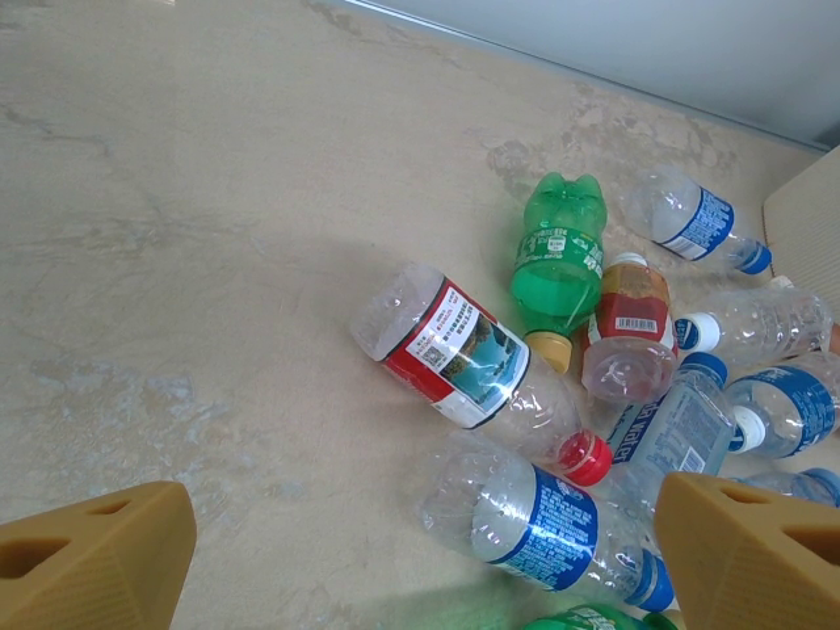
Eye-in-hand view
Prompt: In the camera image, does the green bottle @ (559, 250) fail to be on the gripper's right?
A: no
B: yes
Response: A: no

Prompt: A caption banner slides in from one edge of the photo. From which edge, top or bottom, must it come to cover the red-labelled bottle @ (453, 347) before the green bottle @ (559, 250)?
A: bottom
B: top
Response: A: bottom

